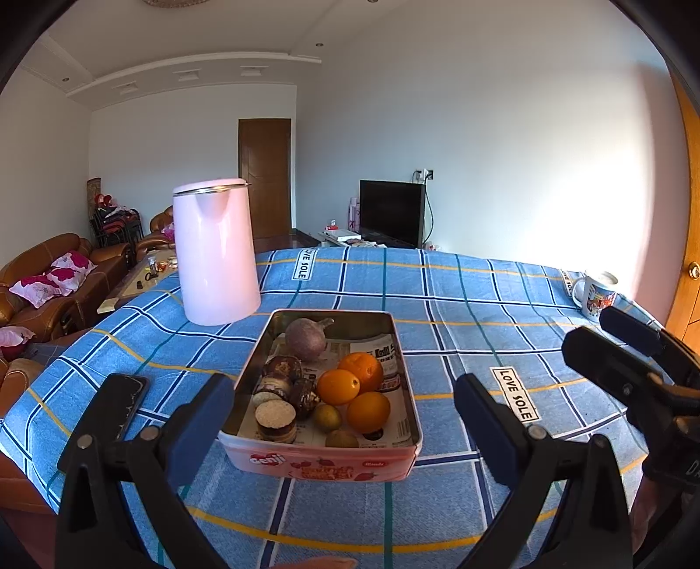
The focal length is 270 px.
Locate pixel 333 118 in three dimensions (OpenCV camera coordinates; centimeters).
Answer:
(-11.0, -215.1, 266.3)

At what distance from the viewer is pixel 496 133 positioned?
1.115m

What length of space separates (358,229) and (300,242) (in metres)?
1.781

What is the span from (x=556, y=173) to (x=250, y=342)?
146.9cm

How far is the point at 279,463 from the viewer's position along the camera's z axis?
0.163m

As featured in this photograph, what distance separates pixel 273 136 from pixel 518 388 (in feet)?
15.151

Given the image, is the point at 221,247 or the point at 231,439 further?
the point at 221,247

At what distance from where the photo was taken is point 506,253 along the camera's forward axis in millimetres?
1295

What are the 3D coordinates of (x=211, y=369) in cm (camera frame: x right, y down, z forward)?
(-15.3, 8.2, 27.9)

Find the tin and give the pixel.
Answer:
(396, 346)

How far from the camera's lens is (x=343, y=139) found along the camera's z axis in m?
2.583

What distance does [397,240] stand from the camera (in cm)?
188.5

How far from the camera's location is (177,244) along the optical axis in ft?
1.114

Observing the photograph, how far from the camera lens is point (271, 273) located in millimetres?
515

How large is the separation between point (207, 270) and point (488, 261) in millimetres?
536

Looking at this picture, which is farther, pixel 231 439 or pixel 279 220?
pixel 279 220

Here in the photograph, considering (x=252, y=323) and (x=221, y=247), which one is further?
(x=252, y=323)

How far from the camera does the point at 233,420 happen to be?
0.199 metres
